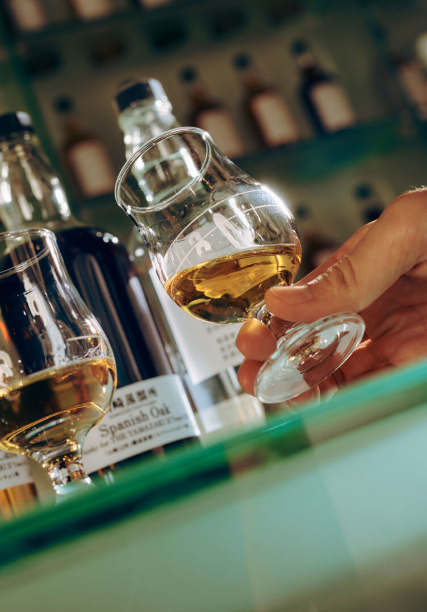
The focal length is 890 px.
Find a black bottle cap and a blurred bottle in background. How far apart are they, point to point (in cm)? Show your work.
Black bottle cap: at (138, 92), depth ≈ 59.0 cm
Blurred bottle in background: at (174, 325), depth ≈ 56.9 cm
Difference in the image plane ≈ 15.6 cm
Depth difference = 59.0 - 56.9 = 2.1 cm
Distance = sqrt(difference in the image plane^2 + depth difference^2) = sqrt(15.6^2 + 2.1^2) = 15.7 cm
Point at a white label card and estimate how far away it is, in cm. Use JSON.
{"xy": [140, 421], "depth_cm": 50.5}
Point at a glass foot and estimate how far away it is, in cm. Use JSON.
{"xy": [308, 356], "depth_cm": 44.1}
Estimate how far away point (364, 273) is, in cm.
43.8
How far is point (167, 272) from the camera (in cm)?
45.3
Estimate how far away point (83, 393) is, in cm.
42.2
